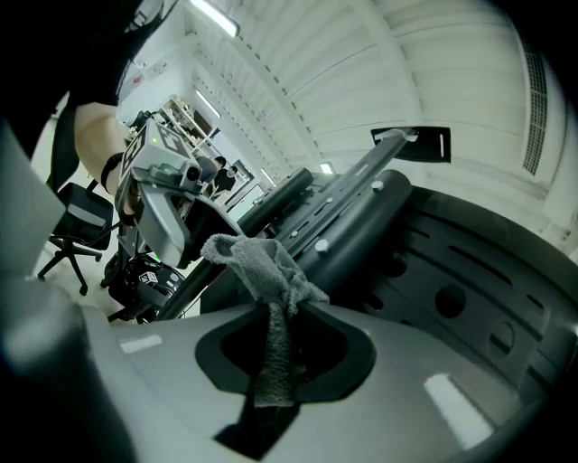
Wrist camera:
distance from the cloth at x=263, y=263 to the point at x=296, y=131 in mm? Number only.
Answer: 2552
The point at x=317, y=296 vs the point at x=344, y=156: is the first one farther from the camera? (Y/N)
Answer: N
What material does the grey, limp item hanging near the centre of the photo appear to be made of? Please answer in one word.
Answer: Fabric
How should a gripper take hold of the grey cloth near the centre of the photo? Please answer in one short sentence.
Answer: Pinch a loose fold of the cloth firmly and lift it slowly so that it does not snag.
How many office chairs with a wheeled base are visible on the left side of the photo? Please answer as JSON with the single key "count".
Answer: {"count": 1}
